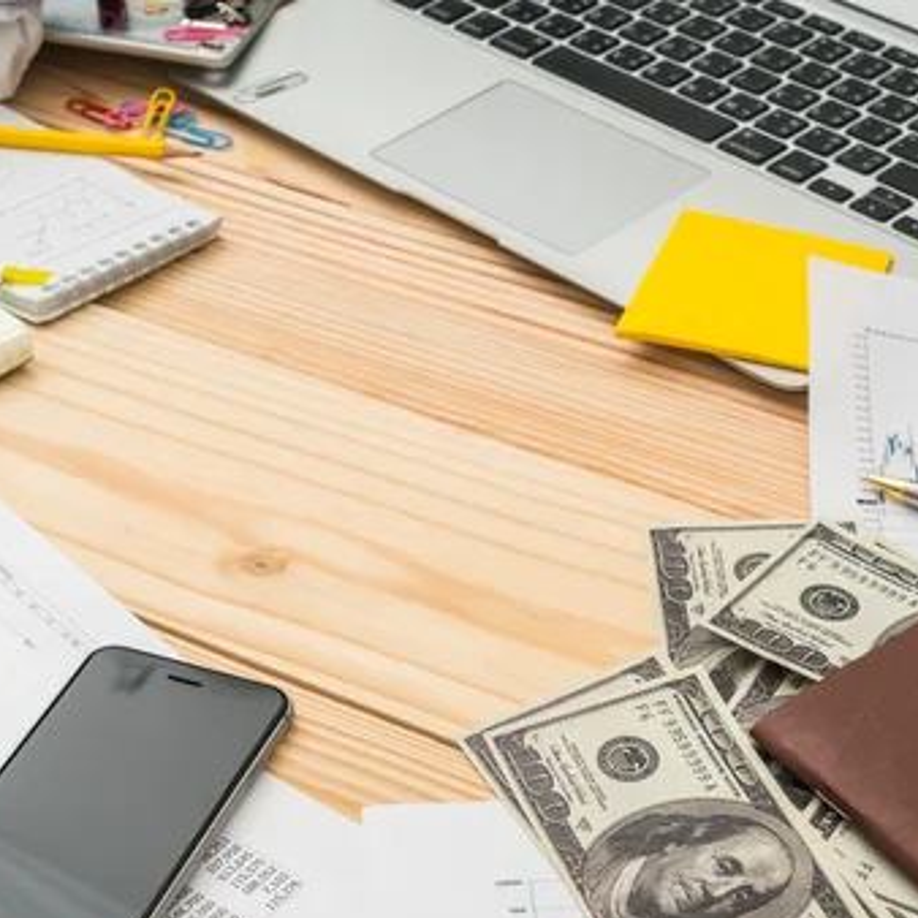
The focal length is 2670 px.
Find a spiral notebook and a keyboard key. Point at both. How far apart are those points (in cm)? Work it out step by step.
Spiral notebook: at (6, 202), depth ≈ 105.3 cm
Keyboard key: at (634, 93), depth ≈ 109.0 cm
Offset in the image plane ≈ 25.6 cm
Depth offset = 109.0 − 105.3 = 3.7 cm
Distance = √(offset in the image plane² + depth offset²) = √(25.6² + 3.7²) = 25.9 cm
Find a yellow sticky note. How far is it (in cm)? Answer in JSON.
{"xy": [734, 289], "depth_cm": 99.9}
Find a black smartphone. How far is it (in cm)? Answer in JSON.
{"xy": [82, 837], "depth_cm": 81.9}
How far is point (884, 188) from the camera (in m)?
1.031
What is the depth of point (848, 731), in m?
0.831
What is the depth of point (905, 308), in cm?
98.6
